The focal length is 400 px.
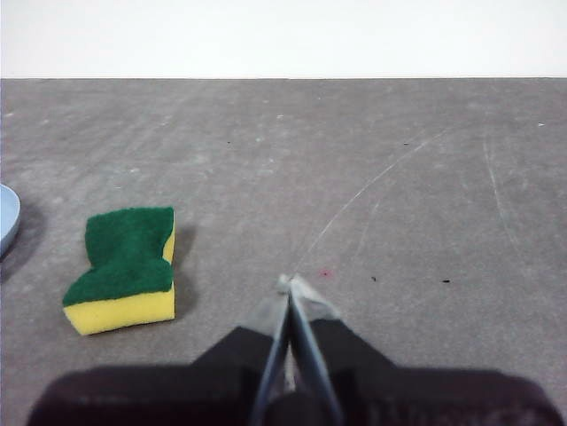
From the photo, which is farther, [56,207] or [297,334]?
[56,207]

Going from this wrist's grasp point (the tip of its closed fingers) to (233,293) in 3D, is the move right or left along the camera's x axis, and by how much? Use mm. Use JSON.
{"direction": "left", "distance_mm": 43}

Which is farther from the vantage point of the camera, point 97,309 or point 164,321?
point 164,321

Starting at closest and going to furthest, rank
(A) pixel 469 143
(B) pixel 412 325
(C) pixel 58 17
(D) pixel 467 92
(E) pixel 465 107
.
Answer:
(B) pixel 412 325, (A) pixel 469 143, (E) pixel 465 107, (D) pixel 467 92, (C) pixel 58 17

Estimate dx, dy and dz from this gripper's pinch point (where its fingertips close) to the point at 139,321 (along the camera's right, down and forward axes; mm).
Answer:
(-99, 46, 130)

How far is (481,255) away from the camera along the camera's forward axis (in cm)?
32.4

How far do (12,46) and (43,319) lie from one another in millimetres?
732

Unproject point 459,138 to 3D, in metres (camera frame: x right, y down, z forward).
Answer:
(0.214, -0.092, 0.508)

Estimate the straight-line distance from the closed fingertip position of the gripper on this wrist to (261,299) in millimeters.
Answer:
164

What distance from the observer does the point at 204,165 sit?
1.534 ft

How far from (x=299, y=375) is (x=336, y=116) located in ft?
1.69

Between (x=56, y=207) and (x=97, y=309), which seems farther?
(x=56, y=207)

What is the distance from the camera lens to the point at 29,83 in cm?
77.0

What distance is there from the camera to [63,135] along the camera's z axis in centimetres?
55.1

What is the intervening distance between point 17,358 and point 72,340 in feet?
0.11

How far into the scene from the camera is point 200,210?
38.9 cm

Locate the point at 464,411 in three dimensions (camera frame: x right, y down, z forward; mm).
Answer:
(23, 27, 54)

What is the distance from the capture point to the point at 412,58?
720 millimetres

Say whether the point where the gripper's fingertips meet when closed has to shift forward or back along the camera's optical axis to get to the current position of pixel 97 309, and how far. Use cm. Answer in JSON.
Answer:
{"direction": "forward", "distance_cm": 11.3}

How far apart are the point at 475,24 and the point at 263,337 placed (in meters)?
0.75

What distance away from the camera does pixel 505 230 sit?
1.147 ft

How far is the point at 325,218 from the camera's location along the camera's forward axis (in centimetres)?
37.3

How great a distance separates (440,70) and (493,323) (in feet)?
1.91

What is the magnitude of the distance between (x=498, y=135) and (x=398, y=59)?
284mm

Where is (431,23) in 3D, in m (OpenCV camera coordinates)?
(0.240, -0.321, 0.686)

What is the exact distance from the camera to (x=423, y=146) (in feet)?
1.61

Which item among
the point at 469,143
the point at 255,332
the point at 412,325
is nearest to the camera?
the point at 255,332
